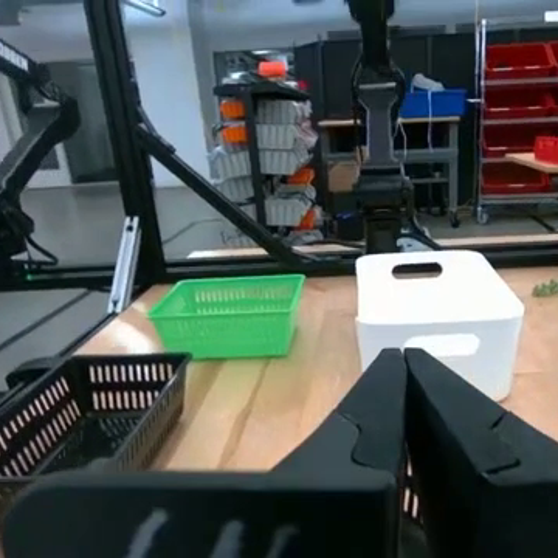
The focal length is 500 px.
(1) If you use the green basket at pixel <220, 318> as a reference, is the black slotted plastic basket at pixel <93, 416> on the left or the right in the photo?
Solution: left
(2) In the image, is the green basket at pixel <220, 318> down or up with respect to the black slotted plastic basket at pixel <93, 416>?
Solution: up
